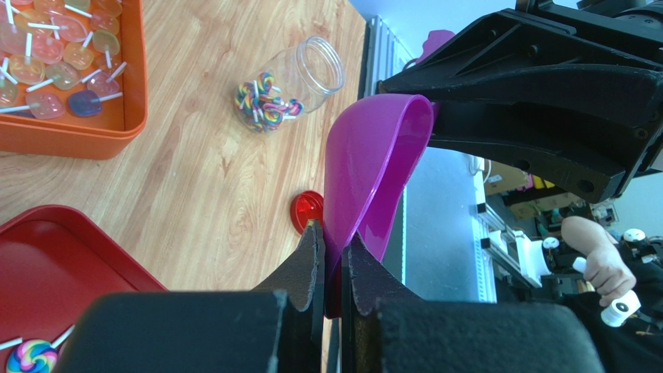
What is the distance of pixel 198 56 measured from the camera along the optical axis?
392mm

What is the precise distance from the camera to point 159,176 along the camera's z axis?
12.72 inches

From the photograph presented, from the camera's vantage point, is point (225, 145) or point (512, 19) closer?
point (512, 19)

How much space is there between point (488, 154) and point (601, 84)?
6.4 cm

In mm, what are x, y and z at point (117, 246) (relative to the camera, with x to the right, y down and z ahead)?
(-154, 40, 234)

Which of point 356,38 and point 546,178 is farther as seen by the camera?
point 356,38

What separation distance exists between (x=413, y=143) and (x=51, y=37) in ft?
1.028

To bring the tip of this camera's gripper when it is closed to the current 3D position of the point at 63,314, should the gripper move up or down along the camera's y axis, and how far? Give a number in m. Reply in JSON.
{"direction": "down", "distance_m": 0.072}

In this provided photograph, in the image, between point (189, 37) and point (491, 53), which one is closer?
point (491, 53)

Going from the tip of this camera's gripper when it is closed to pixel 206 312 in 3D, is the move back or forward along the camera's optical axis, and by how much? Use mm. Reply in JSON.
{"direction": "back", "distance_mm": 117}

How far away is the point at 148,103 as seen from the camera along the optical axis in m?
0.333

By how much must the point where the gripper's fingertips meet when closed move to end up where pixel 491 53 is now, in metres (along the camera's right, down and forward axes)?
(0.084, -0.092, 0.029)

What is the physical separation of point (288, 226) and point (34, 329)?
25.3cm

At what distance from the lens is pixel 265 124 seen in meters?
0.403

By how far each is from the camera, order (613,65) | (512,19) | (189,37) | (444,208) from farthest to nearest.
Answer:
(444,208) → (189,37) → (512,19) → (613,65)

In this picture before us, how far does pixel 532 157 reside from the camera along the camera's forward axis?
0.601ft

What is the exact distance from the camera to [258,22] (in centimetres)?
48.5

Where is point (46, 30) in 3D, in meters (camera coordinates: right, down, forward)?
(-0.239, -0.131, 0.275)

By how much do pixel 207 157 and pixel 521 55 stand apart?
307mm

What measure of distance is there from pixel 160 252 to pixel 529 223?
14.549 ft

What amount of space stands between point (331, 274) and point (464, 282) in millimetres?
776

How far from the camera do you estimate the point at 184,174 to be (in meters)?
0.342

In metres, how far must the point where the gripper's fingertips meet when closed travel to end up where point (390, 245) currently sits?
0.447

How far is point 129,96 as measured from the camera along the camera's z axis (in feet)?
0.984

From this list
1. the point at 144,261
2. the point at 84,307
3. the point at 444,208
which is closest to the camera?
the point at 84,307

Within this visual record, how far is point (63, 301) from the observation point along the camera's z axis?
245mm

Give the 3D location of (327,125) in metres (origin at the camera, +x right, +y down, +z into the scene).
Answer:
(-0.014, -0.105, 0.547)
